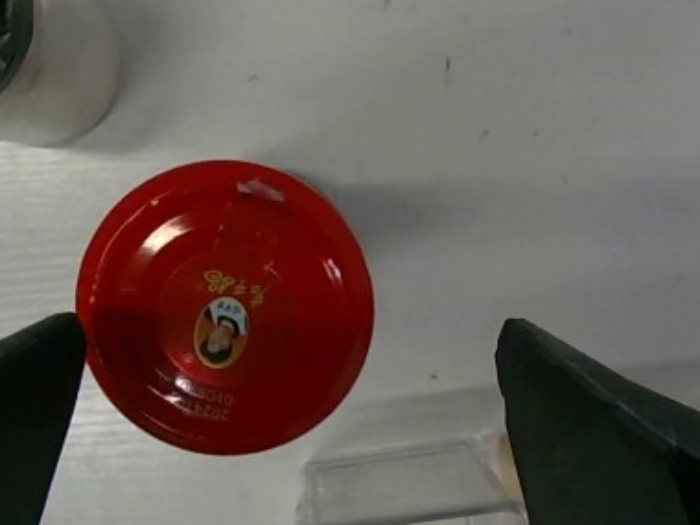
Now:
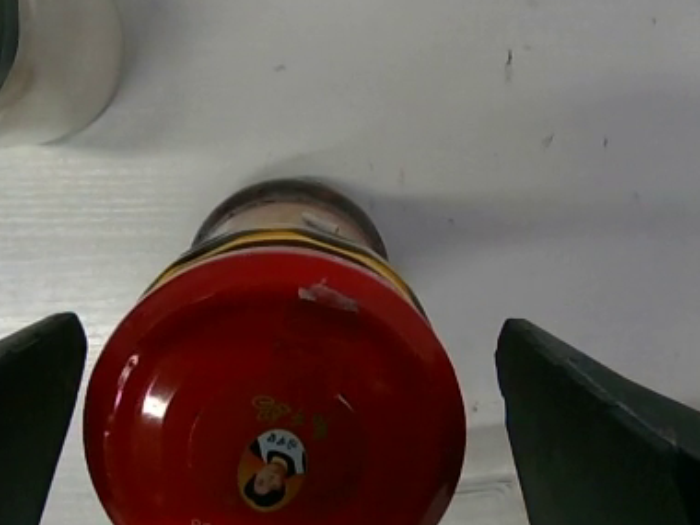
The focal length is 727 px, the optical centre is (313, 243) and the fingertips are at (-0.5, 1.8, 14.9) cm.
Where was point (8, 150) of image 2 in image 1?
[21, 154]
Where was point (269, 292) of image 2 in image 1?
[220, 189]
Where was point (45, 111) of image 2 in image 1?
[53, 107]
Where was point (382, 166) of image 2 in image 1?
[342, 161]
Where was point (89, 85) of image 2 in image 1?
[90, 91]
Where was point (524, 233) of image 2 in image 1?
[469, 215]
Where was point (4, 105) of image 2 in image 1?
[20, 87]
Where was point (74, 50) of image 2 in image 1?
[77, 56]
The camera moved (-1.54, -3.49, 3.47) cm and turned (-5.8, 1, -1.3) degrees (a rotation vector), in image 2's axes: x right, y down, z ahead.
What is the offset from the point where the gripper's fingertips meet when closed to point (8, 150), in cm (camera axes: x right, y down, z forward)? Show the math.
Same point in image 1: (21, 154)
Lens distortion: small
With the camera's turn undone = (21, 154) rotated by (5.8, -1, 1.3) degrees = (4, 70)
Shift in y = 70 - 150 = -80 px
Pixels from centre = 70 - 243 = -173 px
Depth = (focal length × move down - pixels from centre × move ahead) / shift = (727 × (-3.49) - (-173) × 3.47) / (-80) = (-2537.23 - (-600.31)) / (-80) = -1936.92 / (-80) = 24.2 cm
Right of the camera = (x - centre x) × depth / focal length = (8 - 313) × 24.2 / 727 = -10.2 cm
Down from the camera = (y - centre y) × depth / focal length = (150 - 243) × 24.2 / 727 = -3.1 cm
Offset = (right, down, depth) - fingertips = (-10.2, -3.1, 24.2) - (-0.5, 1.8, 14.9) = (-9.7, -4.9, 9.3) cm
Between the fingers? no
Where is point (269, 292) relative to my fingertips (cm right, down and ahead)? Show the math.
Same point in image 1: (220, 189)
Lens distortion: small
With the camera's turn undone = (220, 189) rotated by (5.8, -1, 1.3) degrees = (208, 112)
Shift in y = 112 - 292 = -180 px
Pixels from centre = 112 - 243 = -131 px
Depth = (focal length × move down - pixels from centre × move ahead) / shift = (727 × (-3.49) - (-131) × 3.47) / (-180) = (-2537.23 - (-454.57)) / (-180) = -2082.66 / (-180) = 11.6 cm
Right of the camera = (x - centre x) × depth / focal length = (269 - 313) × 11.6 / 727 = -0.7 cm
Down from the camera = (y - centre y) × depth / focal length = (292 - 243) × 11.6 / 727 = 0.8 cm
Offset = (right, down, depth) - fingertips = (-0.7, 0.8, 11.6) - (-0.5, 1.8, 14.9) = (-0.2, -1.0, -3.3) cm
Between the fingers? no
